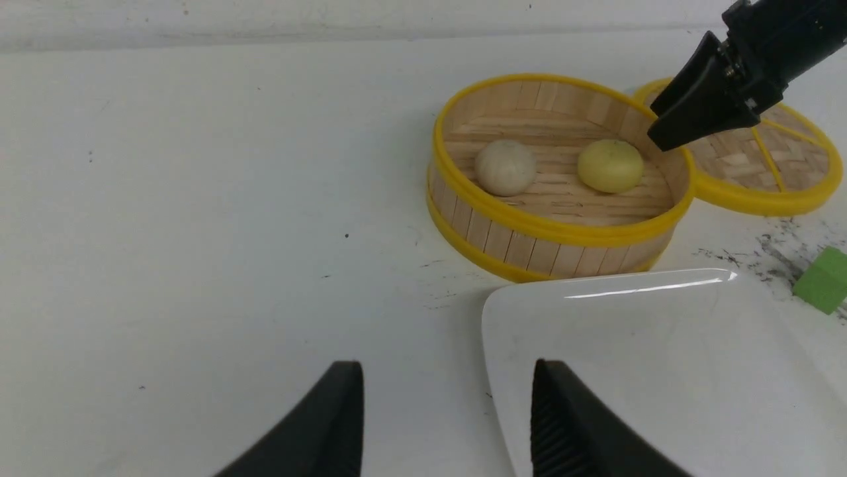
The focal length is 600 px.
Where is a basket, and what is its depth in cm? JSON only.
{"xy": [566, 230], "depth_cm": 44.1}
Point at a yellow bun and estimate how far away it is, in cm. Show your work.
Pixel: (610, 164)
Edge pixels: (578, 166), (643, 166)
Size in the image = 643 - 578 = 65 px
Real size ≈ 5.5 cm
Depth = focal length × real size / size in the image = 600 × 5.5 / 65 = 50.8 cm
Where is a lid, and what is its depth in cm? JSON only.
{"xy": [769, 164], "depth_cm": 59.1}
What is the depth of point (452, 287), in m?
0.474
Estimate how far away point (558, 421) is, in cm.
9.6
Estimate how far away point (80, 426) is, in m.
0.366
